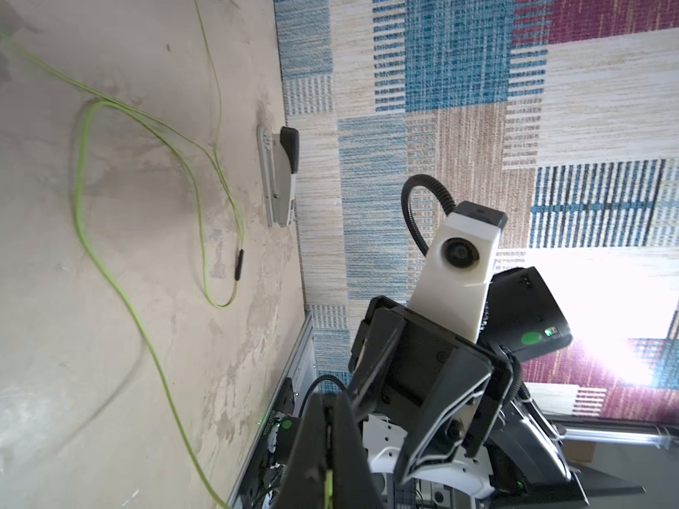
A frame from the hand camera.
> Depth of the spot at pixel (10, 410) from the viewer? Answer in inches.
I'd estimate 5.6 inches.
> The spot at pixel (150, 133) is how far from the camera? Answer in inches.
The camera is 9.0 inches from the spot at pixel (150, 133).
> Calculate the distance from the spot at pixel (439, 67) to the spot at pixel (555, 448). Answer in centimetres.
Best guess: 60.4 centimetres.
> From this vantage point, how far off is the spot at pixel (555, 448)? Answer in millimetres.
The depth is 386 millimetres.
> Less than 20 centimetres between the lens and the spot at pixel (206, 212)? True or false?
false
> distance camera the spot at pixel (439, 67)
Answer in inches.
Close to 21.0 inches.
